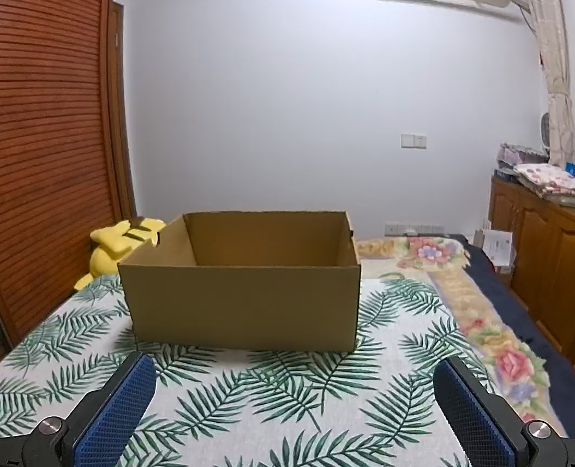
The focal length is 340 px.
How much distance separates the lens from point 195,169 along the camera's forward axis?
88.45 inches

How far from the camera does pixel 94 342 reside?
431mm

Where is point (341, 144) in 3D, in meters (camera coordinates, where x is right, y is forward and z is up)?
(0.346, 2.099, 0.574)

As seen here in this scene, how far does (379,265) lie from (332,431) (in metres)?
1.053

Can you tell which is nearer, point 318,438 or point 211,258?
point 318,438

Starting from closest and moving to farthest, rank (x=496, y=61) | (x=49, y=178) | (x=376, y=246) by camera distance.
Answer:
1. (x=49, y=178)
2. (x=376, y=246)
3. (x=496, y=61)

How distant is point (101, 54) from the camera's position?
1.077m

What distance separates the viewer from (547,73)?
4.659 feet

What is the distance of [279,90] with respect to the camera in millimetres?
2022

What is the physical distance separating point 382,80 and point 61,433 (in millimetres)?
2232

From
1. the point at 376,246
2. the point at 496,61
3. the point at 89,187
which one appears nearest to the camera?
the point at 89,187

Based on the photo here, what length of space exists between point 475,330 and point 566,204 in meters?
1.024

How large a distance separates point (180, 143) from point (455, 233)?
6.673 feet

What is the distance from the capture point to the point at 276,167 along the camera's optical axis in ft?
7.189

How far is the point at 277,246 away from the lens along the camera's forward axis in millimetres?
616

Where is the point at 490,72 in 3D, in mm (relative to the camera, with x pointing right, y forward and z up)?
(1356, 1793, 1122)

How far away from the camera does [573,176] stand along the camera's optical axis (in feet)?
4.476

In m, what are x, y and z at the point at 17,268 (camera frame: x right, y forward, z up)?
(-0.798, 0.752, -0.083)

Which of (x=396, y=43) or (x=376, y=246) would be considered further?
(x=396, y=43)

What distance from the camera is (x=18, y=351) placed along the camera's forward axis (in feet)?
1.270

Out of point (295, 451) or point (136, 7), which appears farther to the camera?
point (136, 7)

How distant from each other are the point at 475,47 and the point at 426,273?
5.545ft

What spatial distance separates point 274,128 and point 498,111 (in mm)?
1543
